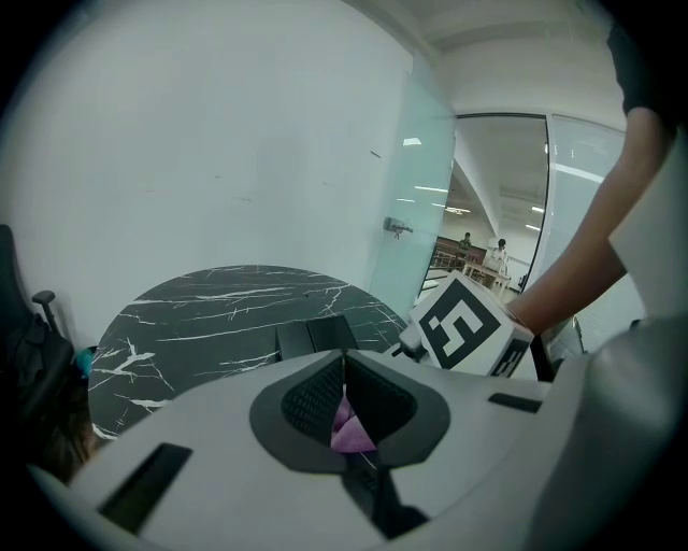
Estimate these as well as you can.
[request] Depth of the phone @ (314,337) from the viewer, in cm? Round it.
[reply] approximately 23 cm
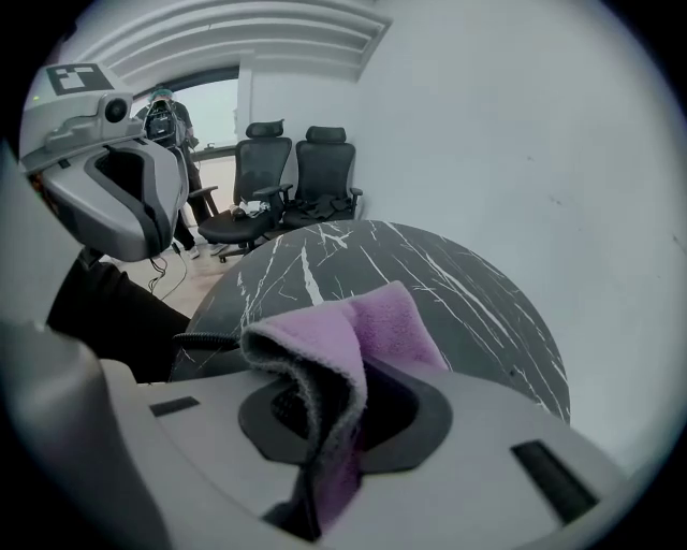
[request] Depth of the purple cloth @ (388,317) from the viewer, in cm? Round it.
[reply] approximately 11 cm
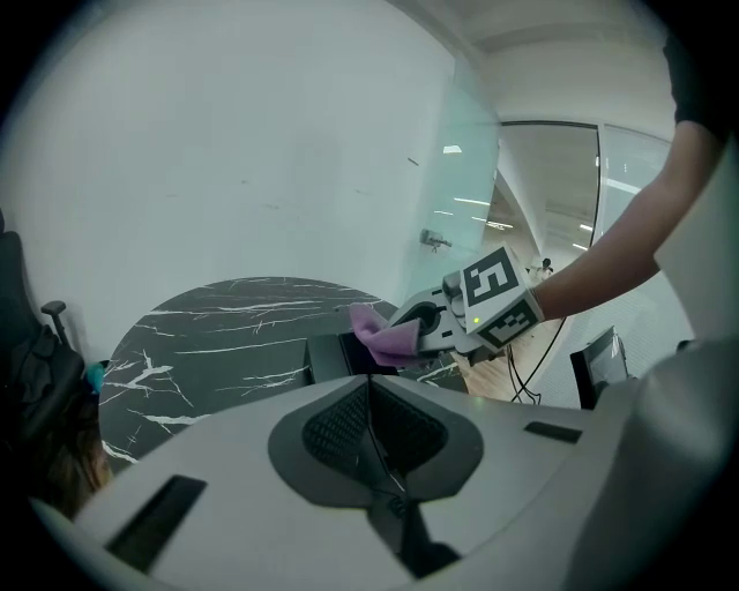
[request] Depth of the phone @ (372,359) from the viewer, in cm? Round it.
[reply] approximately 24 cm
